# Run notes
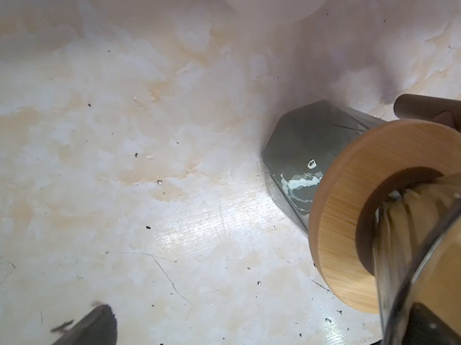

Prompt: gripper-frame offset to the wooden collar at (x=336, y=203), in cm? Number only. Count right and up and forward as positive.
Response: [3.9, 0.7, 5.3]

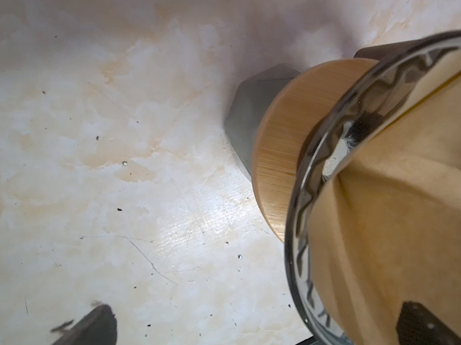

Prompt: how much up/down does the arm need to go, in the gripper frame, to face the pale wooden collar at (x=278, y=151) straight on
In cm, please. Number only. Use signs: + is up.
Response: 2.7

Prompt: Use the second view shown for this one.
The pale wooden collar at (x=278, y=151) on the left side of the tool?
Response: No

